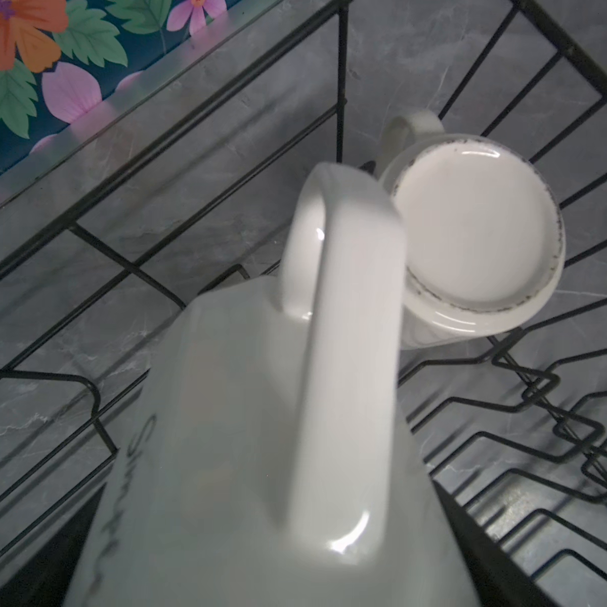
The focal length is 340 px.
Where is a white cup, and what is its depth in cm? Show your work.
Location: (471, 197)
Edges: (459, 134), (490, 335)
Span in the image = √((490 - 459)² + (335 - 134)²) = 203 px
Physical span ≈ 7.1 cm
Distance = focal length × physical span / span in the image = 340 × 7.1 / 203 = 11.9 cm
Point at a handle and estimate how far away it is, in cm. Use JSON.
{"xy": [343, 262], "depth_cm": 5.9}
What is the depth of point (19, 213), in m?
0.253
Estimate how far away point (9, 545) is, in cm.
21.8
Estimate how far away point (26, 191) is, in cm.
25.6
